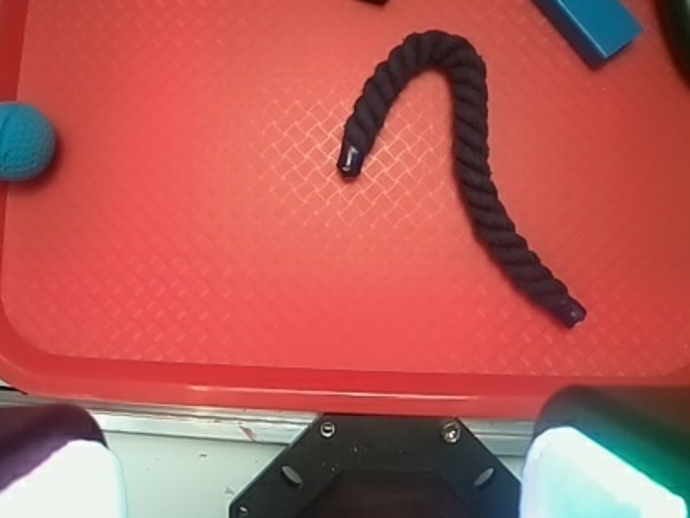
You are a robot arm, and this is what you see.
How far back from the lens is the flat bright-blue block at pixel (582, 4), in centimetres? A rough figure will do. approximately 29 centimetres
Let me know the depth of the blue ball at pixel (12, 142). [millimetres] approximately 256 millimetres
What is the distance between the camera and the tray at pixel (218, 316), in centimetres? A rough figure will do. approximately 28 centimetres
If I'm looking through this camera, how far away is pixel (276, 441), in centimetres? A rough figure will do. approximately 28 centimetres
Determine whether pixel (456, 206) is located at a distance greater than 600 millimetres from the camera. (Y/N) N
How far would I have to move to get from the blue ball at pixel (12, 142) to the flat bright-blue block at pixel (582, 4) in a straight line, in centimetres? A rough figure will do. approximately 30 centimetres
